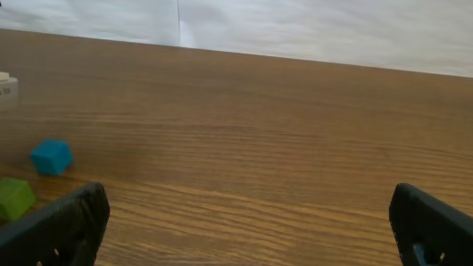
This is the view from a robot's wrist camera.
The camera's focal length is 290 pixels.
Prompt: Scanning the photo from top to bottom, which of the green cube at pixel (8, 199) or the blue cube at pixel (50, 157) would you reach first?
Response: the blue cube

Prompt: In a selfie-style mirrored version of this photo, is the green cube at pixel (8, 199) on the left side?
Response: no

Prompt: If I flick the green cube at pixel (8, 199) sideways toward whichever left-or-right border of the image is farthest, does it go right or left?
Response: right

